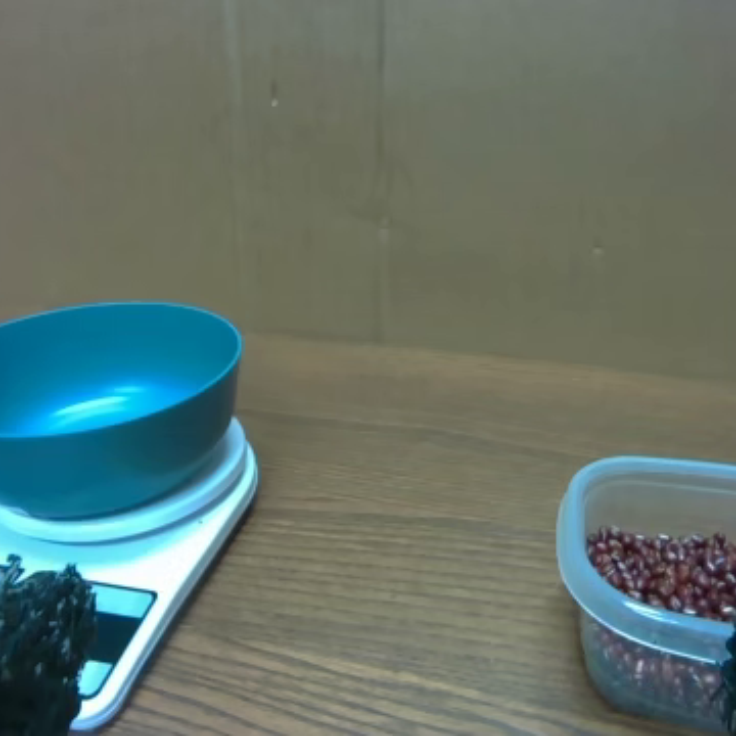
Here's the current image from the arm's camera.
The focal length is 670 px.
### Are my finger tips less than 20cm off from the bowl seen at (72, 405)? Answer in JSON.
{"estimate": false}

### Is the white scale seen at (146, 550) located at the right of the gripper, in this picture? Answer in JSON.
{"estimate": false}

